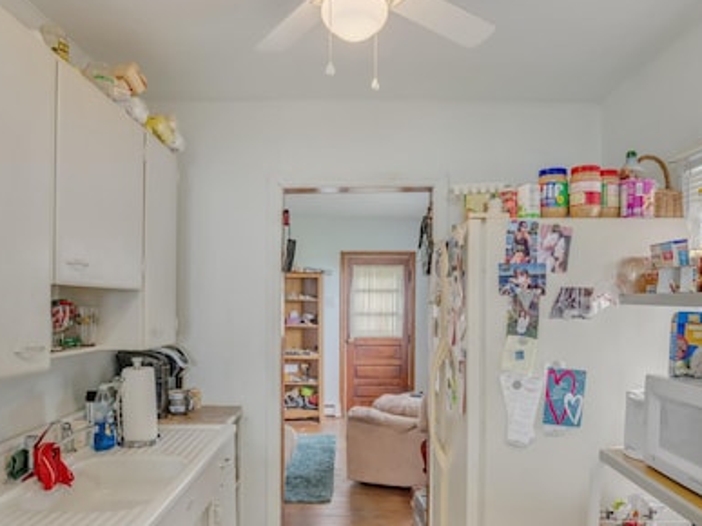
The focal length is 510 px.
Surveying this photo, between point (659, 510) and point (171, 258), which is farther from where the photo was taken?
point (171, 258)

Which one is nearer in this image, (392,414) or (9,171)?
(9,171)

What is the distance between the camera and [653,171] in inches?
84.0

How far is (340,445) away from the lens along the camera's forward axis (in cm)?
486

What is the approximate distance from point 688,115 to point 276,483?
7.96 feet

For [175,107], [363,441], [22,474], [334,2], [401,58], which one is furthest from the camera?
[363,441]

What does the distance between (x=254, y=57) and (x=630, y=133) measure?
5.57 feet

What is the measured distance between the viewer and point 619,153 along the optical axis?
2.45m

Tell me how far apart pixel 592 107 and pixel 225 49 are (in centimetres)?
181

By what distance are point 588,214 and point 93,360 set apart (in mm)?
2039

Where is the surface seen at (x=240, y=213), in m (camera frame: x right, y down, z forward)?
(-0.56, -0.25, 2.61)

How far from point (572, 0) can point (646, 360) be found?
48.7 inches

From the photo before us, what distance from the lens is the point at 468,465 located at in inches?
69.0

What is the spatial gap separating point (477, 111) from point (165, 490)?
7.21ft

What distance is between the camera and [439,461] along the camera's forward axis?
7.41ft

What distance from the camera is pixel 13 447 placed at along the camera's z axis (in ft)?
5.06

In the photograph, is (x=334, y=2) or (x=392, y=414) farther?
(x=392, y=414)

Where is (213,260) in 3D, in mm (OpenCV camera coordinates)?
(-703, -8, 2609)

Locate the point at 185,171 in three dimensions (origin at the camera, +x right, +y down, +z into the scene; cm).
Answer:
(-84, -46, 264)

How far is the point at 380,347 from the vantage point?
614 cm

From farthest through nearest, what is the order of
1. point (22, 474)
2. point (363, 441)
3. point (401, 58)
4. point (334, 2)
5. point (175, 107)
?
point (363, 441) → point (175, 107) → point (401, 58) → point (22, 474) → point (334, 2)

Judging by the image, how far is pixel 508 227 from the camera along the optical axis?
5.64 feet

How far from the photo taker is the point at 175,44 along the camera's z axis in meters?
2.07
